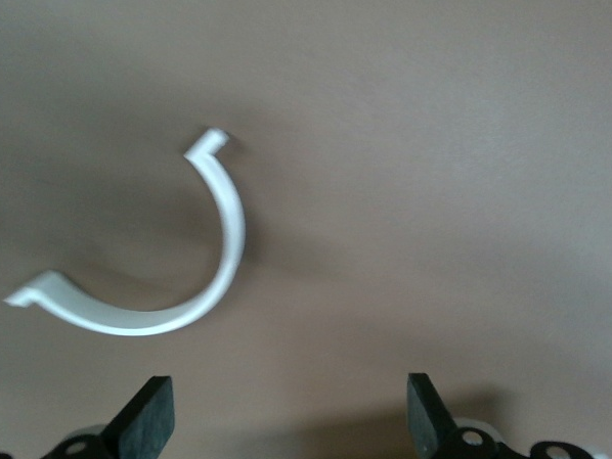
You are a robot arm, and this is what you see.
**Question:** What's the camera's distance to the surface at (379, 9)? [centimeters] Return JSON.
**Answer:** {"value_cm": 26}

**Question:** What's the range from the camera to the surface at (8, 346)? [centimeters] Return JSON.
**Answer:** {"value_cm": 32}

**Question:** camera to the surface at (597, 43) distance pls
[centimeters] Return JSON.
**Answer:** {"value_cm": 27}

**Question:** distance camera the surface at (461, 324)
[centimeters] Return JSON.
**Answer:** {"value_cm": 33}

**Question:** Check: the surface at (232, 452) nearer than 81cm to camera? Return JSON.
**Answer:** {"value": true}

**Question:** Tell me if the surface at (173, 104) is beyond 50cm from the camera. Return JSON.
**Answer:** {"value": false}

